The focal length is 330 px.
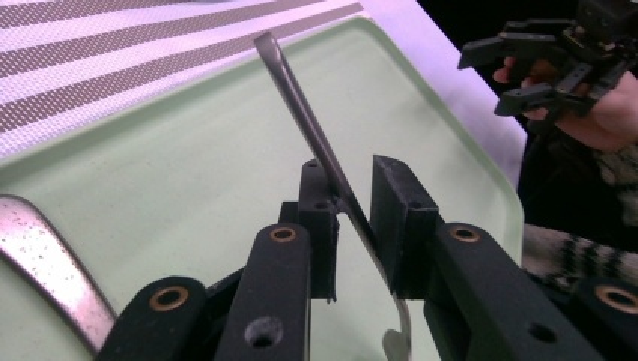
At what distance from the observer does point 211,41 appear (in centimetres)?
21.0

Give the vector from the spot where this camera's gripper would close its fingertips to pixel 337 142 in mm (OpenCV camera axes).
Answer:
(4, -30, 123)

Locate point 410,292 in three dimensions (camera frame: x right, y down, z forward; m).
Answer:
(0.023, 0.029, 0.084)

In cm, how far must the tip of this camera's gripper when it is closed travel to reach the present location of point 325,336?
9.2

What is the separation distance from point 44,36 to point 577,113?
1.185 feet

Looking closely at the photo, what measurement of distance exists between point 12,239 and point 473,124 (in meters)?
0.423

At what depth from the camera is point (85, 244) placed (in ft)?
0.402

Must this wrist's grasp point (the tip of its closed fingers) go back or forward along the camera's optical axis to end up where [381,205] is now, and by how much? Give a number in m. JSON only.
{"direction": "back", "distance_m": 0.018}

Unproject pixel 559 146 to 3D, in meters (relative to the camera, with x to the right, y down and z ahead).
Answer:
(0.291, -0.041, 0.392)

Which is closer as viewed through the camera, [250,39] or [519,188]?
[250,39]

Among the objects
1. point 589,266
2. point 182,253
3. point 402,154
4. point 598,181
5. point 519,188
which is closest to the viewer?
point 182,253

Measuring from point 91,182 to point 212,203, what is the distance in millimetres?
50

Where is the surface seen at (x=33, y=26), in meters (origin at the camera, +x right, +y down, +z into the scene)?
(-0.131, -0.071, 0.150)

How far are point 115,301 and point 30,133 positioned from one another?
7.7 cm

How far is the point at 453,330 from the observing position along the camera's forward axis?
69 millimetres

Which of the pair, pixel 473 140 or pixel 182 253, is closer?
pixel 182 253

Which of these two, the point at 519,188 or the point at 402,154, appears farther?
the point at 519,188

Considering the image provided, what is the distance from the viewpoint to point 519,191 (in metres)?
0.439

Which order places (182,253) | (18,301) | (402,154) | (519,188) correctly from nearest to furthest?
(18,301), (182,253), (402,154), (519,188)

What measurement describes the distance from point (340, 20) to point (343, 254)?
0.216 metres

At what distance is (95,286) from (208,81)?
0.369 feet

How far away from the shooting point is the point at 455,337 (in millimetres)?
67

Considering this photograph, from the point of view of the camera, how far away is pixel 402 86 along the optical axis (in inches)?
13.05

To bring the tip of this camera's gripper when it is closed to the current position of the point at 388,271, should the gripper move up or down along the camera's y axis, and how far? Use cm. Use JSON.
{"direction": "down", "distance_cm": 2.2}

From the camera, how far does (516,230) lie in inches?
12.69

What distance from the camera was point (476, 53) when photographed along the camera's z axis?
311mm

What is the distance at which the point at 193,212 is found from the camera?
5.99 inches
